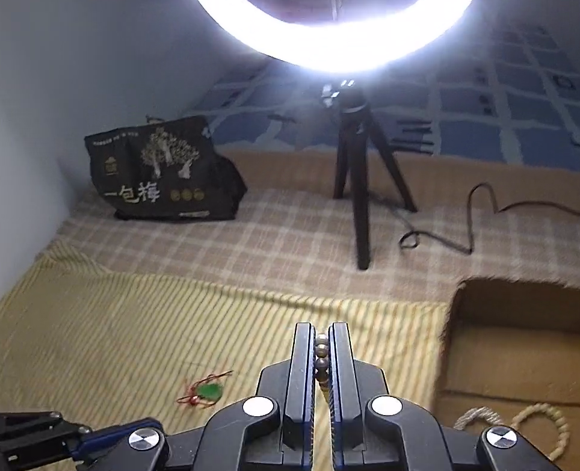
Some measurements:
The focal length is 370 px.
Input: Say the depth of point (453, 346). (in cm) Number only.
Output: 30.9
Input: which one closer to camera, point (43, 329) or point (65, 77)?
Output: point (43, 329)
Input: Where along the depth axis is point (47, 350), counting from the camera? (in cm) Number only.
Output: 40.7
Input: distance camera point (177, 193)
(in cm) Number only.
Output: 49.5
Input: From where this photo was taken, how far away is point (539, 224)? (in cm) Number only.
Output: 38.7
